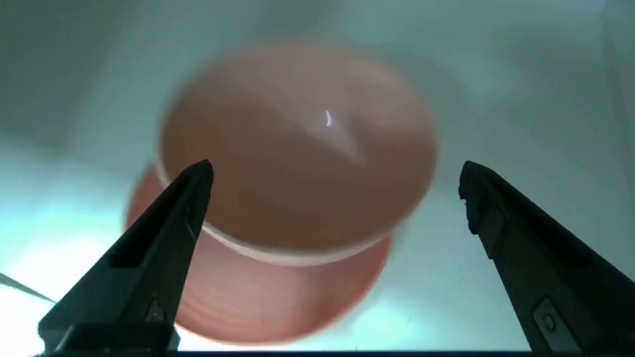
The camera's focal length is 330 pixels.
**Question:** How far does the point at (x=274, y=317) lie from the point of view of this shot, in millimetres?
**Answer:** It's roughly 161 millimetres from the lens.

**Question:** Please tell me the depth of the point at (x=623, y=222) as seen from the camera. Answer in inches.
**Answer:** It's about 7.6 inches away.

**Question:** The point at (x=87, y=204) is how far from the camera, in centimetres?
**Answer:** Depth: 20.8 centimetres.

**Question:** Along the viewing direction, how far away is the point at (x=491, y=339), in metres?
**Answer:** Close to 0.162 metres.

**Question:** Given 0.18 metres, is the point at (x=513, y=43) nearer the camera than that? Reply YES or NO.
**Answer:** NO

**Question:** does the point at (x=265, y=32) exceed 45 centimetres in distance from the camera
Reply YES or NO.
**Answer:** NO

